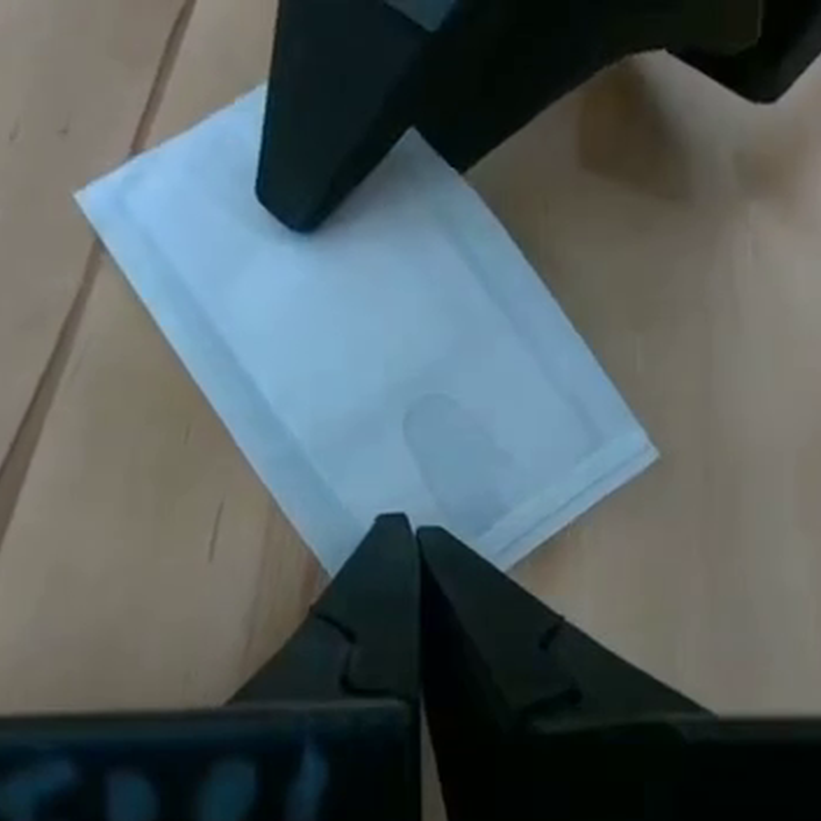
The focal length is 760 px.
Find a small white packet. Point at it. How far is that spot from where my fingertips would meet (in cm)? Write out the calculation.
Where the fingertips would meet: at (422, 557), depth ≈ 11.0 cm
Small white packet: at (410, 394), depth ≈ 11.8 cm
Ahead = object depth - fingertip depth = 11.8 - 11.0 = 0.8 cm
Right of the fingertips ≈ -0.1 cm
Down from the fingertips ≈ -2.4 cm
Distance = √(ahead² + right² + down²) = √(0.8² + (-0.1)² + (-2.4)²) = 2.5 cm
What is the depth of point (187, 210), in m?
0.120
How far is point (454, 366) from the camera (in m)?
0.120
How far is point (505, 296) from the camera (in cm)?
12.6
